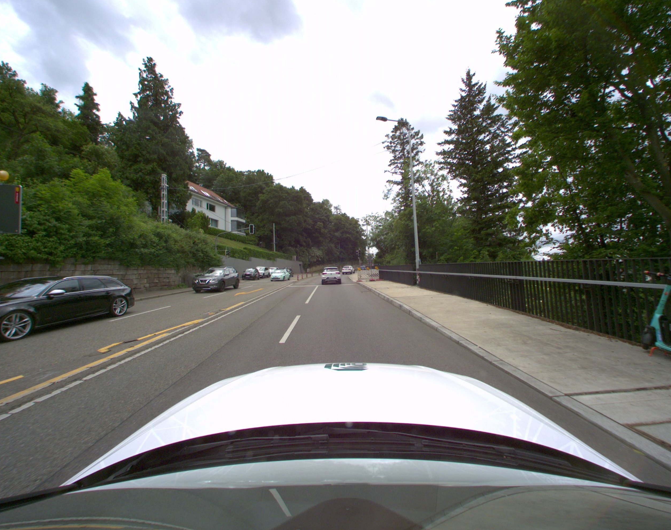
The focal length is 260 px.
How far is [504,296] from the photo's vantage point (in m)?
7.53

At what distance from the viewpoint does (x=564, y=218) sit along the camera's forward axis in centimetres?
669

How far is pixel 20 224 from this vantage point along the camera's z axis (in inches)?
355

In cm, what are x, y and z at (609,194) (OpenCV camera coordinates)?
(579, -147, 530)

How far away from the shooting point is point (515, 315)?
21.0 ft

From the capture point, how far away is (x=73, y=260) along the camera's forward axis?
11920 mm

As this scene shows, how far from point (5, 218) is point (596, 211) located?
54.5 feet

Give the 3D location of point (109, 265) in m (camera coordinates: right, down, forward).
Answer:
(-11.93, -0.01, 13.94)

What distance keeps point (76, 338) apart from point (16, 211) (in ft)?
21.1

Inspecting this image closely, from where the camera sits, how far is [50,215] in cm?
1099

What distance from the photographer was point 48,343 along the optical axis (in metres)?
5.89

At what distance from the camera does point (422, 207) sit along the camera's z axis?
69.3 ft

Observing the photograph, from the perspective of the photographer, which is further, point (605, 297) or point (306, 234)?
point (306, 234)

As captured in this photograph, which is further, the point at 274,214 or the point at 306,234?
the point at 306,234

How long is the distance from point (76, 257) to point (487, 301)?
56.6 ft

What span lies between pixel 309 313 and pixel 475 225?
18.3 metres

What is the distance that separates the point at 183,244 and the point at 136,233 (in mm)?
4737

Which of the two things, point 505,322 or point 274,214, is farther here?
point 274,214

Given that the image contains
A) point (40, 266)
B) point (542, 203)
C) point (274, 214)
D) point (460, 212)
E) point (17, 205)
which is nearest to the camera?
point (542, 203)

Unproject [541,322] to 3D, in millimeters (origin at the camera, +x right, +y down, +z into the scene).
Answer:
(4621, 1268, 5679)

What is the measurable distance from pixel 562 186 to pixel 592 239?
1.67 m

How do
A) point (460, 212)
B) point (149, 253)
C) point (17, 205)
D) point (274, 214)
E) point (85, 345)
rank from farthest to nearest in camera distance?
point (274, 214) > point (460, 212) > point (149, 253) > point (17, 205) > point (85, 345)

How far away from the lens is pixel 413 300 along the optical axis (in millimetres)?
9667
